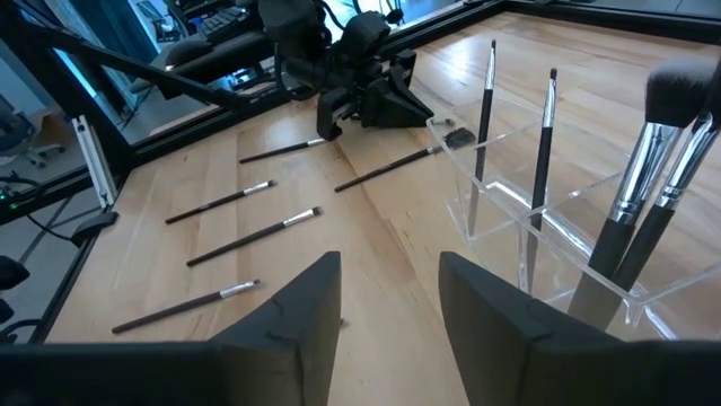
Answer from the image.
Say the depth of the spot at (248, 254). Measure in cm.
34.4 centimetres.
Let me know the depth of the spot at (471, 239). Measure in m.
0.276 metres.
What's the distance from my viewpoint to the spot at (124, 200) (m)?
0.534 metres.
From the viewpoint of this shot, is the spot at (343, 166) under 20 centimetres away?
No.
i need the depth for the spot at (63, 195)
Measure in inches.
24.1 inches.
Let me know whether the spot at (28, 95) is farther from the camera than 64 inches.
Yes.
